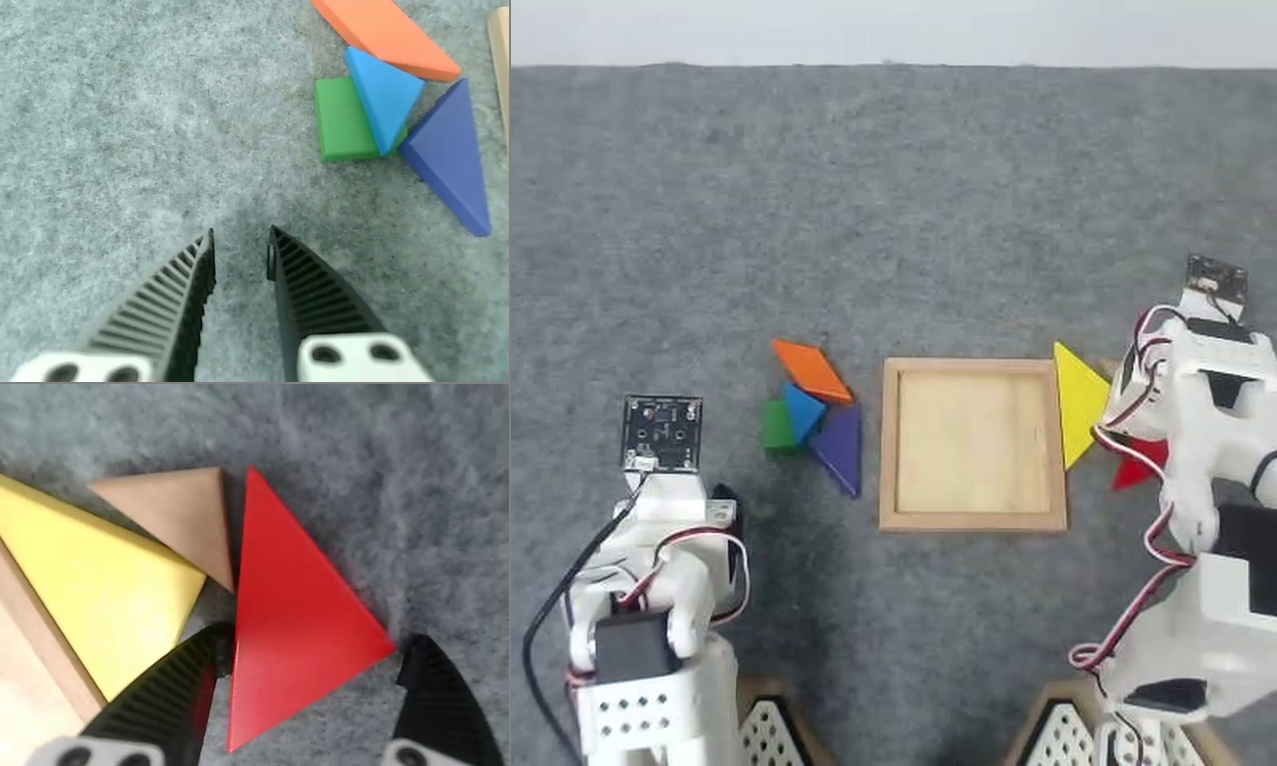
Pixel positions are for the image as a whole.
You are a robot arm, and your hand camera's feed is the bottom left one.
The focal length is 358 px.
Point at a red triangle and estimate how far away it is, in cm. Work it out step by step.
Location: (289, 607)
Edge pixels: (237, 608), (375, 617)
Span in pixels = sqrt((375 - 237)^2 + (617 - 608)^2) = 138 px
Real span ≈ 4.3 cm
Distance from the camera = focal length * real span / span in pixels = 358 * 4.3 / 138 = 11.2 cm
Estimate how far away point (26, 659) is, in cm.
12.4
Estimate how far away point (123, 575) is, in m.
0.108
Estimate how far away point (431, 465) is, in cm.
9.7
